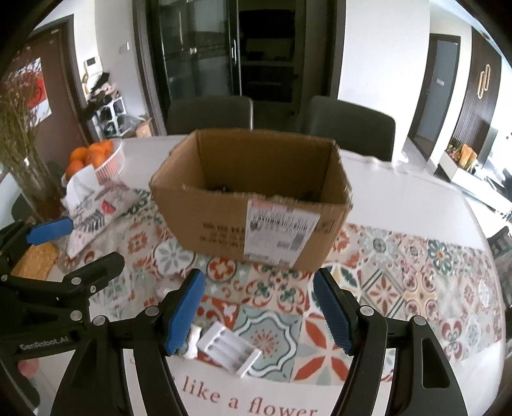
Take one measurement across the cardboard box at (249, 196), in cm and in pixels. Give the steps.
Physical span ≈ 20.3 cm
Edges: (240, 259), (260, 130)
Span in pixels = √((260 − 240)² + (259 − 130)²) = 131 px
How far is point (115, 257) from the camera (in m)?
0.111
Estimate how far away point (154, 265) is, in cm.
30.9
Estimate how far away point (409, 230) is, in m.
0.347
